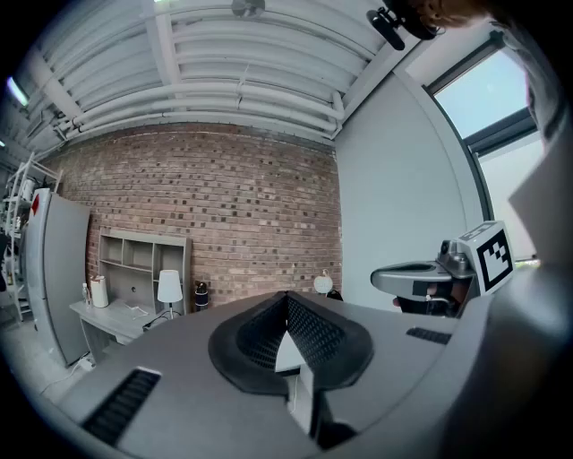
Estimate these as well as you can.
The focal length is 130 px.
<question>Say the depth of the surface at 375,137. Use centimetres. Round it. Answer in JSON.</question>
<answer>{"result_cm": 97}</answer>
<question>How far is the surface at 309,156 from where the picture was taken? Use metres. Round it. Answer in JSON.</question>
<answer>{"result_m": 1.38}</answer>
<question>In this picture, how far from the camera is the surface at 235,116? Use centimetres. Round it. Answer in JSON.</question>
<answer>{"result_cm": 105}</answer>
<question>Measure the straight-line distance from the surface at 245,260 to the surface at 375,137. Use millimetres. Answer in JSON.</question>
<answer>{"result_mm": 1583}</answer>
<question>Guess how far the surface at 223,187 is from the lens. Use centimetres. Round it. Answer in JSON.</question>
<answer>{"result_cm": 107}</answer>
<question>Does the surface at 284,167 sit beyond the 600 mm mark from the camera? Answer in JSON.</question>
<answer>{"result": true}</answer>
